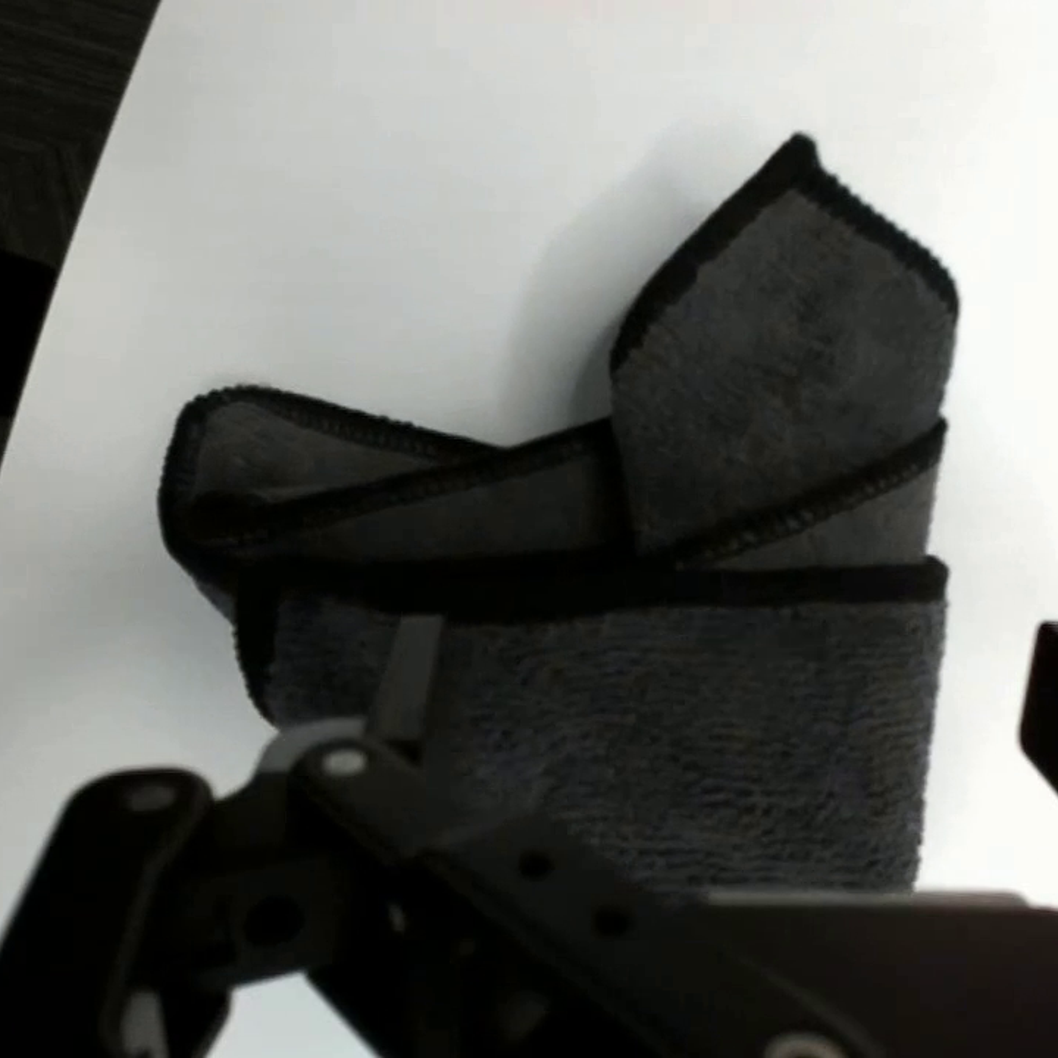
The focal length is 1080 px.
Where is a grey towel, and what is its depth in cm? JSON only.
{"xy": [679, 582], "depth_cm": 18.6}
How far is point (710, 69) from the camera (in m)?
0.23
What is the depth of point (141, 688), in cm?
24.3
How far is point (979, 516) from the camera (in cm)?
22.5
